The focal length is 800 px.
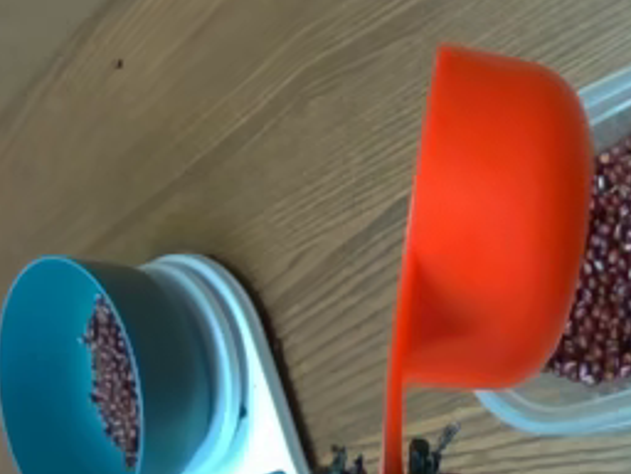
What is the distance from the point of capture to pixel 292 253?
50.5 cm

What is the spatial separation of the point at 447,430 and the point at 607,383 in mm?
107

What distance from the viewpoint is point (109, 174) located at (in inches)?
25.27

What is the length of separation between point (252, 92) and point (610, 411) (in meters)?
0.321

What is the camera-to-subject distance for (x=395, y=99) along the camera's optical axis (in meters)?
0.442

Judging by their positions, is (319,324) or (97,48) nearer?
(319,324)

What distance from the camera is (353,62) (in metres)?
0.463

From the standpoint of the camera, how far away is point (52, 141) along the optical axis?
0.701 m

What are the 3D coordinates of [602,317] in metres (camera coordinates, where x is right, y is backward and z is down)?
(0.124, -0.332, 0.035)

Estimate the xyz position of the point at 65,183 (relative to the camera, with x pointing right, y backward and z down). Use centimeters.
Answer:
(-20.3, -68.9, -4.4)

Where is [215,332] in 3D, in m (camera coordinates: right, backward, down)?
(-0.058, -0.498, 0.057)

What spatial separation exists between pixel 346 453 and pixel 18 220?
0.413 metres

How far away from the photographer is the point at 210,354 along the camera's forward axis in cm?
49.9

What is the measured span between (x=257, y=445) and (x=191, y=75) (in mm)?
254

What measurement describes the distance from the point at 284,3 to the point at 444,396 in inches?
10.12

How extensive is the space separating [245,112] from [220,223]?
7.7 cm

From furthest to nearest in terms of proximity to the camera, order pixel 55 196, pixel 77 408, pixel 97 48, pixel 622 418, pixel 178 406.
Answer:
pixel 55 196 → pixel 97 48 → pixel 77 408 → pixel 178 406 → pixel 622 418

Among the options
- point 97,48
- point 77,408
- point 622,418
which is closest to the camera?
point 622,418

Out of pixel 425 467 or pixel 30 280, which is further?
pixel 30 280

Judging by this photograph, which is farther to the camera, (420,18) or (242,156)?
(242,156)

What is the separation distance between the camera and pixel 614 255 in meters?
0.330

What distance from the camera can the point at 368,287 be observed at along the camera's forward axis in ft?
1.519

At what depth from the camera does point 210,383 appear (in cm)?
49.8
